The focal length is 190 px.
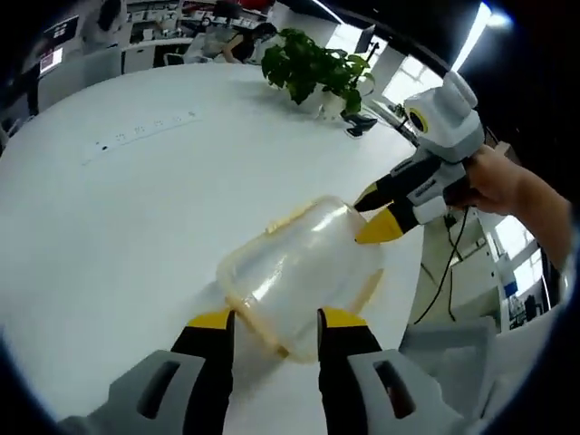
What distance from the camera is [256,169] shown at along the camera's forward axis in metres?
0.32

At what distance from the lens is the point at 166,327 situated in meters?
0.14

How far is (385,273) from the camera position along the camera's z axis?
290 mm

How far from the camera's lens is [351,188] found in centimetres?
39.3

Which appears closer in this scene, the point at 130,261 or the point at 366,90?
the point at 130,261

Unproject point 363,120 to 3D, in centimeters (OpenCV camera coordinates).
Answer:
(33.4, -42.1, 68.0)

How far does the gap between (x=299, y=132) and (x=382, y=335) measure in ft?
1.55

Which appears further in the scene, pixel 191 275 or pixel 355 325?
pixel 191 275

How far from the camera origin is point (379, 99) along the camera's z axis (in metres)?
3.72

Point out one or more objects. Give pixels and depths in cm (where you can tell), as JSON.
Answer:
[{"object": "yellow latch", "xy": [255, 324]}, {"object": "potted plant", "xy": [314, 63], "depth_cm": 39.6}, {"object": "white table", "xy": [119, 208]}, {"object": "clear plastic container", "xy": [304, 267]}]

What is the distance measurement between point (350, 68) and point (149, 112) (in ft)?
1.91

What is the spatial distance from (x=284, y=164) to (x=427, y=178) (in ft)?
0.81

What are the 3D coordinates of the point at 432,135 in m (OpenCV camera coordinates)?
(0.140, -0.080, 0.127)

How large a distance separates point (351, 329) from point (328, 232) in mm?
113

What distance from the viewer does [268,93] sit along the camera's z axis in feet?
1.91

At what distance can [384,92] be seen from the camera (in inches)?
139.77

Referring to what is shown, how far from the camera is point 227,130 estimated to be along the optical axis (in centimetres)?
35.3

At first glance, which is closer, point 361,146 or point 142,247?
point 142,247
